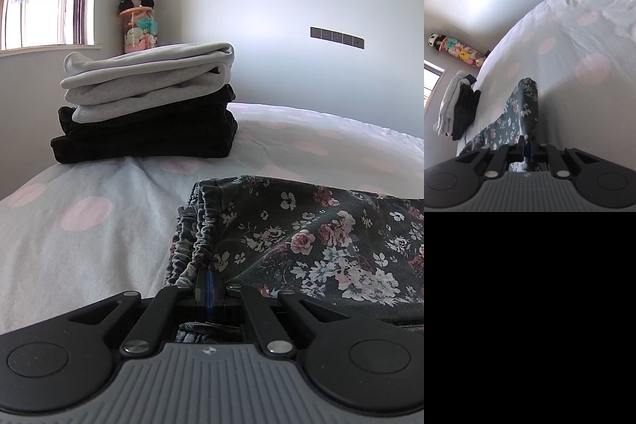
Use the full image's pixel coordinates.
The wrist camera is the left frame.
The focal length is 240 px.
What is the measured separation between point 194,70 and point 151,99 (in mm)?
77

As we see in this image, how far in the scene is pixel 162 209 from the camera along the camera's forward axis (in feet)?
0.819

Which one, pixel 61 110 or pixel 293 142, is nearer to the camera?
pixel 61 110

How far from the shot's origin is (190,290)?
0.334 feet

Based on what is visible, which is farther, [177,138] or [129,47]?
[129,47]

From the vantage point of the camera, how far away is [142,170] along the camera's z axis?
335 mm

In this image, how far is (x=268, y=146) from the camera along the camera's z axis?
44.4 cm

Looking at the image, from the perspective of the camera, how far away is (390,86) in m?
1.323

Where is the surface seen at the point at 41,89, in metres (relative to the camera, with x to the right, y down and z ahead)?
(-0.926, -0.677, 0.948)

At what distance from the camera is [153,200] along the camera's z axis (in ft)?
0.874

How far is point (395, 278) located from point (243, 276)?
123mm

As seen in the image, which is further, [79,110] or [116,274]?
[79,110]

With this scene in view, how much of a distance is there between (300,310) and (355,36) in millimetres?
2099

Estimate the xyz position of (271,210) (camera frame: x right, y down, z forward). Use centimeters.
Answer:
(5.0, -0.1, 19.7)

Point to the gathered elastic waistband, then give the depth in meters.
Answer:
[198, 235], 0.164 meters

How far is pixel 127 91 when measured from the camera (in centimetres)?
30.7

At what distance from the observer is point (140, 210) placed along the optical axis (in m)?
0.251

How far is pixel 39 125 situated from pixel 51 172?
0.994 meters
